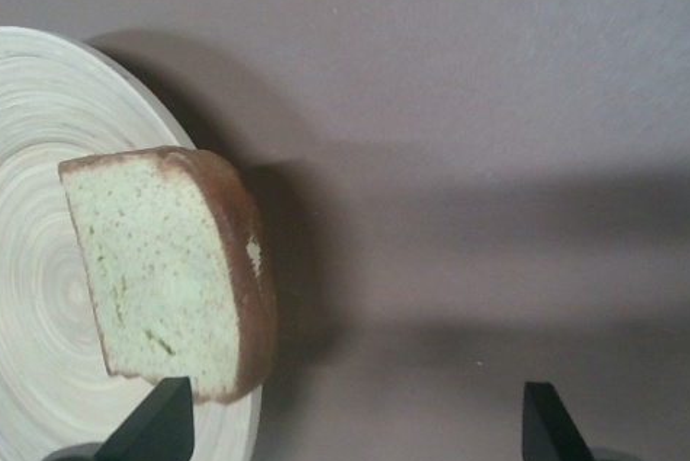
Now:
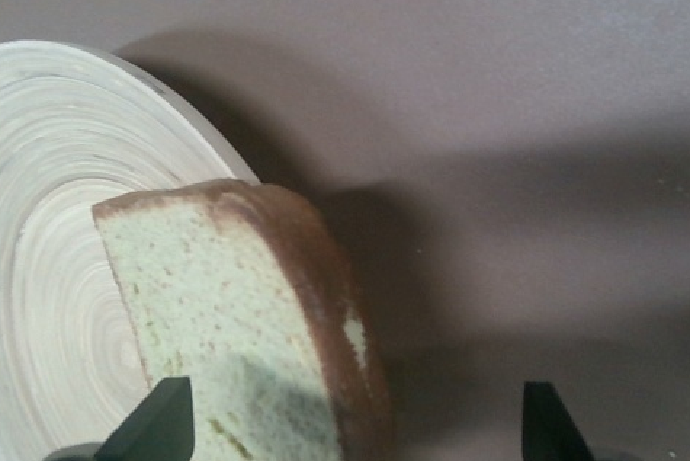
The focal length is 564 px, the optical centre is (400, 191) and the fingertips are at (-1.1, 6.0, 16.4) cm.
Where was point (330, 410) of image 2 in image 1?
[233, 302]
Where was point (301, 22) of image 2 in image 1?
[239, 34]
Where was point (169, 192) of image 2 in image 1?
[127, 152]
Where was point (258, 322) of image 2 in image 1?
[188, 244]
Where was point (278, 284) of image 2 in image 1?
[203, 215]
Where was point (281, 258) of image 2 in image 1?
[206, 196]
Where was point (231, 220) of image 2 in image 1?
[174, 171]
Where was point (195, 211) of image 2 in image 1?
[148, 165]
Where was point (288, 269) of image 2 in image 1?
[211, 204]
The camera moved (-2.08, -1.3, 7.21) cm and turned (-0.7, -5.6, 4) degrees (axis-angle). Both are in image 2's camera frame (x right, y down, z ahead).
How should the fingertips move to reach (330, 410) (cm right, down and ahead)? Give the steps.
In image 1: (233, 302)
Lens distortion: small
With the camera's turn undone = (233, 302) rotated by (0.7, 5.6, -4) degrees = (299, 302)
Shift in y = 302 − 410 = -108 px
Pixels from centre = 302 − 191 = 111 px
Depth = (focal length × move down − pixels from centre × move ahead) ÷ shift = (564 × (-1.3) − 111 × 7.21) ÷ (-108) = (-733.2 − 800.31) ÷ (-108) = -1533.51 ÷ (-108) = 14.2 cm
Right of the camera = (x − centre x) × depth ÷ focal length = (330 − 400) × 14.2 ÷ 564 = -1.8 cm
Down from the camera = (y − centre y) × depth ÷ focal length = (410 − 191) × 14.2 ÷ 564 = 5.5 cm
Offset = (right, down, depth) − fingertips = (-1.8, 5.5, 14.2) − (-1.1, 6.0, 16.4) = (-0.7, -0.5, -2.2) cm
Is that point where the fingertips would close? yes
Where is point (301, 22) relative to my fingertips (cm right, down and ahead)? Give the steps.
In image 1: (239, 34)
Lens distortion: small
With the camera's turn undone = (239, 34) rotated by (0.7, 5.6, -4) degrees = (286, 40)
Shift in y = 40 − 22 = 18 px
Pixels from centre = 40 − 191 = -151 px
Depth = (focal length × move down − pixels from centre × move ahead) ÷ shift = (564 × (-1.3) − (-151) × 7.21) ÷ 18 = (-733.2 − (-1088.71)) ÷ 18 = 355.51 ÷ 18 = 19.8 cm
Right of the camera = (x − centre x) × depth ÷ focal length = (301 − 400) × 19.8 ÷ 564 = -3.5 cm
Down from the camera = (y − centre y) × depth ÷ focal length = (22 − 191) × 19.8 ÷ 564 = -5.9 cm
Offset = (right, down, depth) − fingertips = (-3.5, -5.9, 19.8) − (-1.1, 6.0, 16.4) = (-2.4, -11.9, 3.4) cm
Is that point where the fingertips would close? no
